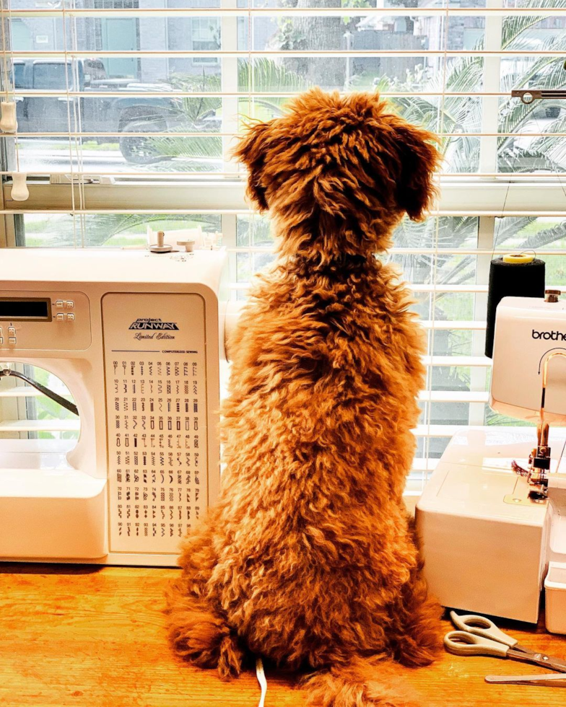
(1) What's the z-distance of the black thread spool near [511, 286] from the camera?
Solution: 127.9 centimetres.
(2) distance camera the spot at pixel [421, 98]
Solution: 147.5 centimetres.
(3) What's the spatial distance between the sewing machine stitch chart near [154, 419] and the black thread spool near [511, 286]?
Solution: 39.9 centimetres.
(4) Answer this for the image: the spot at pixel [338, 190] closer to the camera than the sewing machine stitch chart near [154, 419]? (yes/no)
Solution: Yes.
(5) Distance between the spot at pixel [338, 190] and the spot at pixel [421, 98] please
Solution: 50.7 centimetres.
(6) Is it the case that the spot at pixel [358, 446] is closer to the camera than the spot at pixel [165, 456]? (yes/no)
Solution: Yes.
